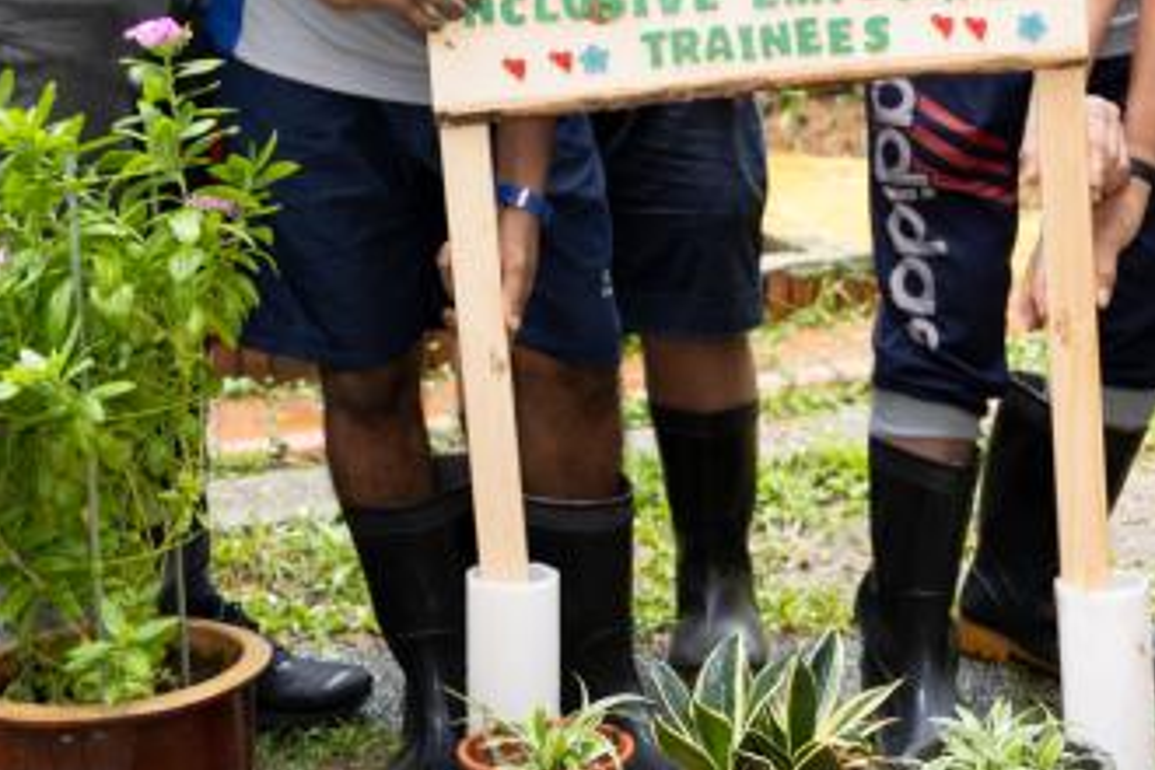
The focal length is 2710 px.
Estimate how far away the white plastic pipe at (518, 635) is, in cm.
320.7
